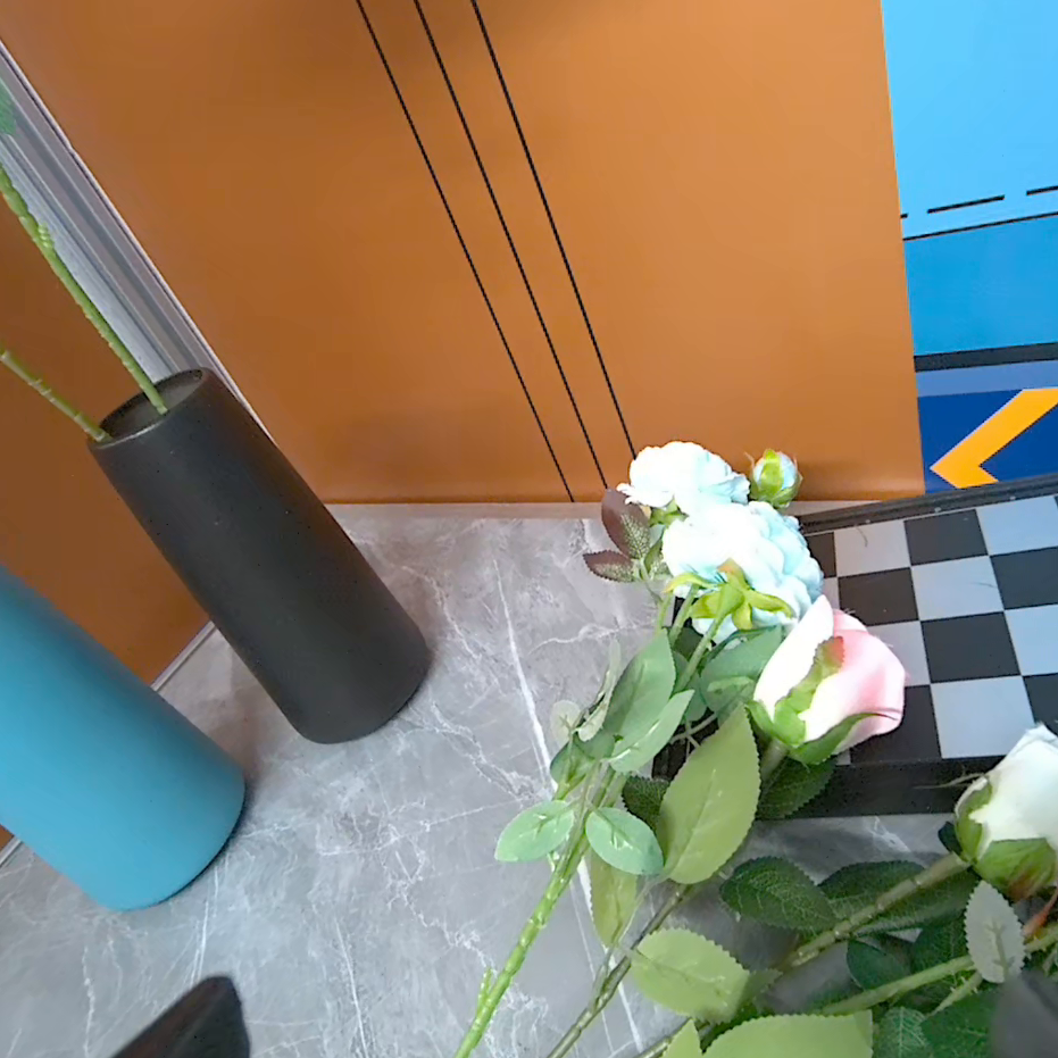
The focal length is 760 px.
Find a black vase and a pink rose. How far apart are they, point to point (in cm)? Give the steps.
Black vase: pixel (252, 543), depth: about 40.2 cm
Pink rose: pixel (836, 680), depth: about 29.7 cm
Gap across the image: about 28.2 cm
Depth gap = 40.2 - 29.7 = 10.5 cm
Straight-line distance = sqrt(gap across the image^2 + depth gap^2) = sqrt(28.2^2 + 10.5^2) = 30.1 cm
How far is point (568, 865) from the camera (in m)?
0.29
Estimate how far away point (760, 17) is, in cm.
35.9
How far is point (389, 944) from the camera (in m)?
0.38
